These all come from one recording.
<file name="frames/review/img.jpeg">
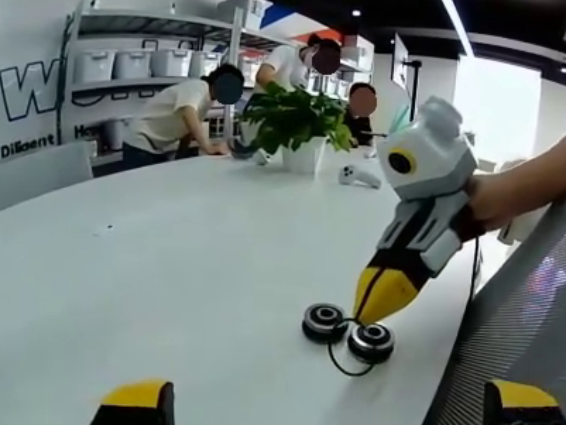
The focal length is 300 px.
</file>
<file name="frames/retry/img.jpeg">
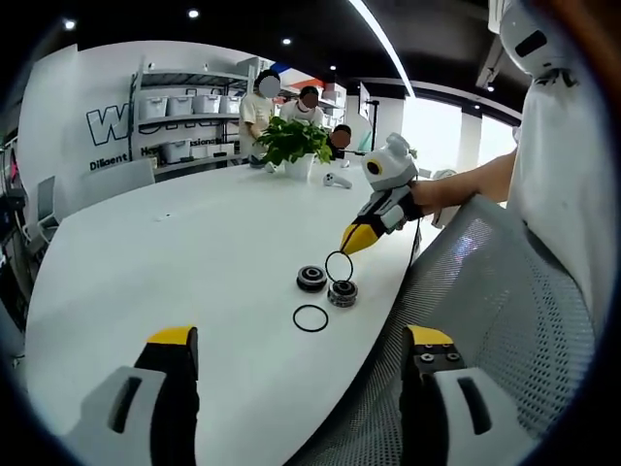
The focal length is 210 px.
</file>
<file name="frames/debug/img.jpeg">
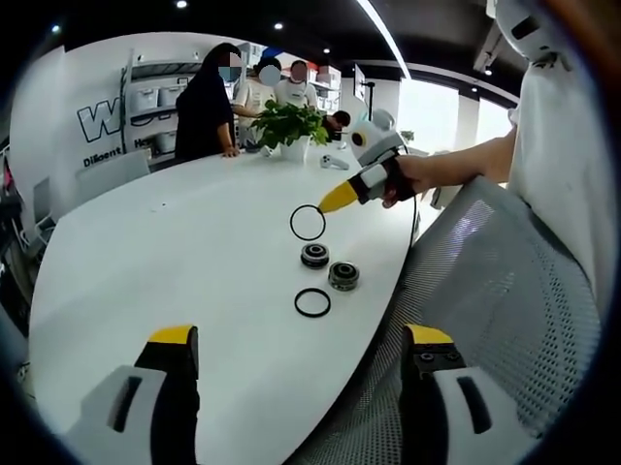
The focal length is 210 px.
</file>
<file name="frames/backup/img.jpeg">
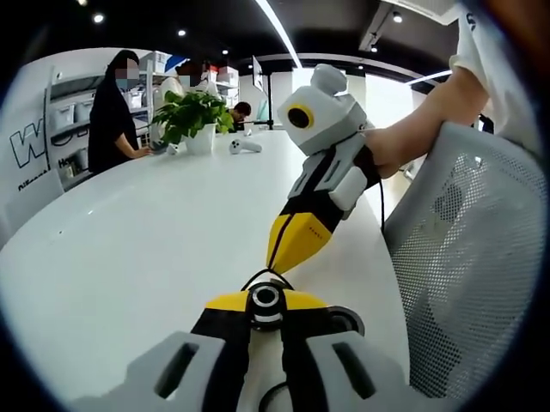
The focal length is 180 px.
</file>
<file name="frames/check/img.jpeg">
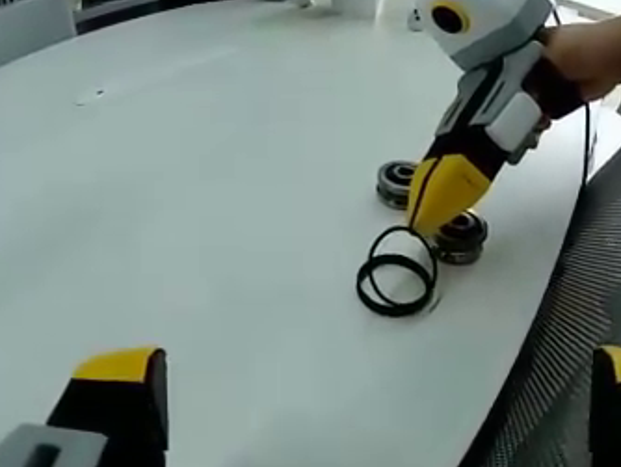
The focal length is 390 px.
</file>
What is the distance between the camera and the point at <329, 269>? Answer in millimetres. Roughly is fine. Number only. 246
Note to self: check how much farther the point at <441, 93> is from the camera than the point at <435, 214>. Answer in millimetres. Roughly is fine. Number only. 253
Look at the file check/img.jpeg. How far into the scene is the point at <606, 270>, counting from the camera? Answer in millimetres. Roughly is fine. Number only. 211
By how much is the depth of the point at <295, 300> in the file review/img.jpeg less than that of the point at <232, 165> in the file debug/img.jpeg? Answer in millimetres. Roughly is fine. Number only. 538
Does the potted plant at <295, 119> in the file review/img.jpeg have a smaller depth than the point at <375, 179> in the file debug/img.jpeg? No
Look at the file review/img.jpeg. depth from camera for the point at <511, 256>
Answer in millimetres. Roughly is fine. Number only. 285
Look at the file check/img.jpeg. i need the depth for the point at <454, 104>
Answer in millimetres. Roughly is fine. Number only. 252
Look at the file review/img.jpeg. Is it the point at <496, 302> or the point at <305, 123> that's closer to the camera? point at <496, 302>
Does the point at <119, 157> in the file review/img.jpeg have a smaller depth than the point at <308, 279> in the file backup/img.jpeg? No
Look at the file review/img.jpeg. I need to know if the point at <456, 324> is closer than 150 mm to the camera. No
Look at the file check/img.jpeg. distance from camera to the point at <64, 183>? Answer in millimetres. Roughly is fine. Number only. 326
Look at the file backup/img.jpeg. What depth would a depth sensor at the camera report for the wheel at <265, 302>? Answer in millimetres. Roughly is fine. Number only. 123
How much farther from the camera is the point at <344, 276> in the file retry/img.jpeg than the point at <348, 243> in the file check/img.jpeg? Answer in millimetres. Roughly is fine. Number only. 61
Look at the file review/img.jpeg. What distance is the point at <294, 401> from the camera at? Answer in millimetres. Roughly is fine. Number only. 192
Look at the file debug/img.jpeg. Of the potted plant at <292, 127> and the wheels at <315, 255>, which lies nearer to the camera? wheels
